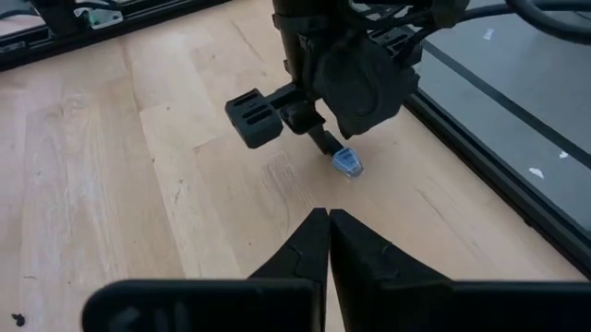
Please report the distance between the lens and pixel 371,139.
Approx. 34.1 cm.
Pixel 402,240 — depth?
Approx. 27.3 cm.
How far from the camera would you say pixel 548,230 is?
Approx. 25.9 cm.
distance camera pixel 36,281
Approx. 27.3 cm.
